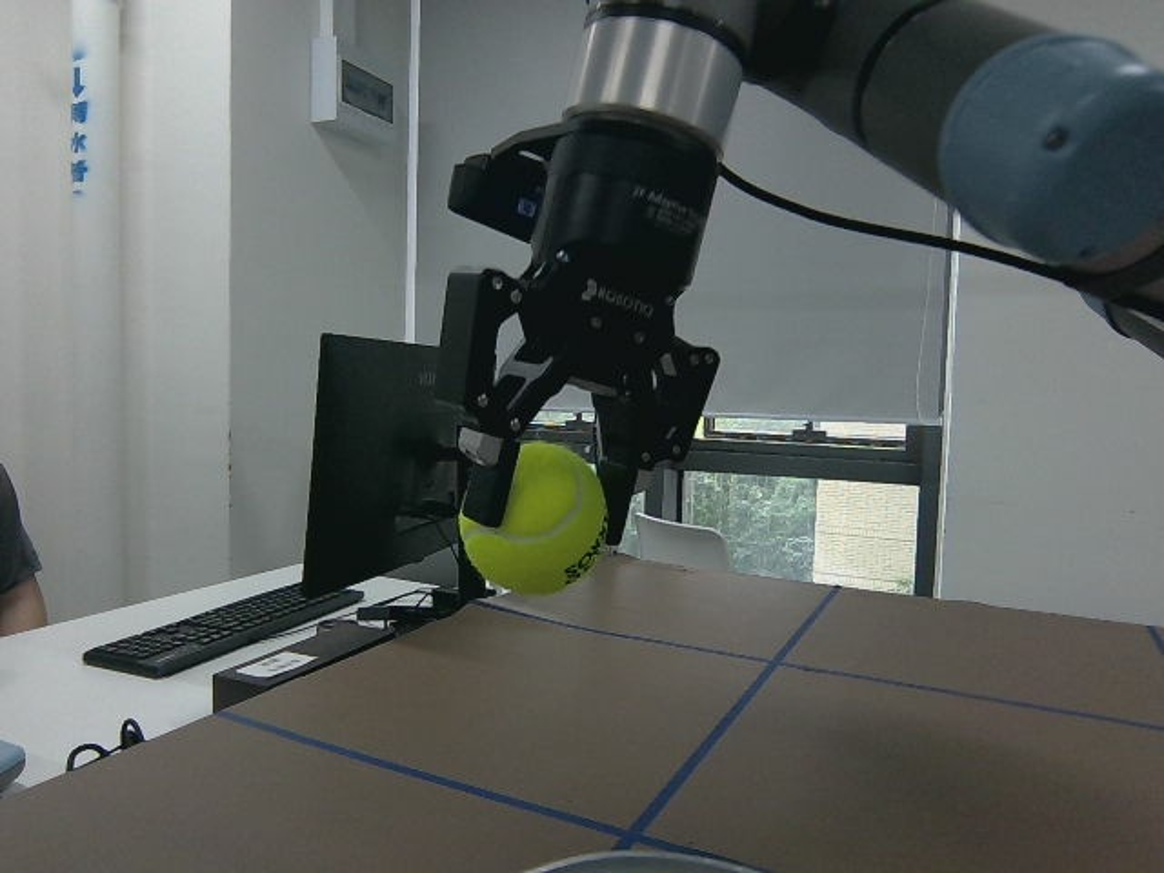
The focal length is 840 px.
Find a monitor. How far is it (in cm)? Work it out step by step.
Location: (386, 471)
Opposite edges: (378, 573), (396, 343)
Apparent span = √((396 − 378)² + (573 − 343)²) = 231 px
True span ≈ 30.7 cm
Depth = focal length × true span ÷ apparent span = 840 × 30.7 ÷ 231 = 111.6 cm
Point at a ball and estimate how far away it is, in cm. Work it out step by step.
Location: (548, 541)
Opposite edges: (492, 580), (590, 468)
Apparent span = √((590 − 492)² + (580 − 468)²) = 149 px
True span ≈ 6.1 cm
Depth = focal length × true span ÷ apparent span = 840 × 6.1 ÷ 149 = 34.4 cm
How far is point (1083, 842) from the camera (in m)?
0.57
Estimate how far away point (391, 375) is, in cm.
111.1
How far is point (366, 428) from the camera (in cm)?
106.0
